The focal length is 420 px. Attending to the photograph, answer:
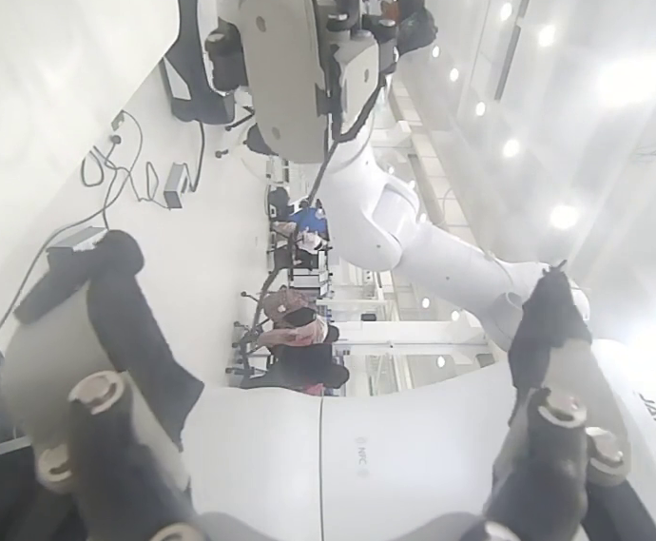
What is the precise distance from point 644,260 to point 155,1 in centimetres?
435.8

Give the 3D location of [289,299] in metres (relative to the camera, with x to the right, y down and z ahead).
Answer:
(-0.380, 0.297, 4.350)

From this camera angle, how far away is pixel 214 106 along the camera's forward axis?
7.773ft

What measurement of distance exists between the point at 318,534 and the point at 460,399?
0.630ft

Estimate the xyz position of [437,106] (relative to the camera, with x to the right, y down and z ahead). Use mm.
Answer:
(1663, -2438, 6267)

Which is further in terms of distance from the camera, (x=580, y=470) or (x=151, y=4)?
(x=151, y=4)

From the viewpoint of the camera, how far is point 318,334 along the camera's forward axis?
4113 millimetres

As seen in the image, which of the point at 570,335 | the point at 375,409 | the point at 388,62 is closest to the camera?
the point at 570,335

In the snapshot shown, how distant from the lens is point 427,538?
61 millimetres

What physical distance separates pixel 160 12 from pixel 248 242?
3.827 m

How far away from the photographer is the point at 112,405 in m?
0.078

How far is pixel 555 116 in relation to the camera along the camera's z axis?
14.826ft

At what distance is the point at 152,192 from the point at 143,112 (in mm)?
369

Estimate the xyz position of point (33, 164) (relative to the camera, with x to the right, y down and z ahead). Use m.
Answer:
(-0.221, -0.079, 0.332)

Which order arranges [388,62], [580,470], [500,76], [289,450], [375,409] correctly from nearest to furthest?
[580,470], [388,62], [289,450], [375,409], [500,76]

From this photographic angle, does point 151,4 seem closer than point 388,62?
No

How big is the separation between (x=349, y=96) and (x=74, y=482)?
140mm

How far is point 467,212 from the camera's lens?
580.2 cm

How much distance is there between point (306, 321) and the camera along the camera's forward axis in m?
4.260

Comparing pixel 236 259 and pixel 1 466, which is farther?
pixel 236 259

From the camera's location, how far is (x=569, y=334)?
0.326 feet

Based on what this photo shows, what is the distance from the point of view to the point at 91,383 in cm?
8.3

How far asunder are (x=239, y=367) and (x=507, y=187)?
151.75 inches
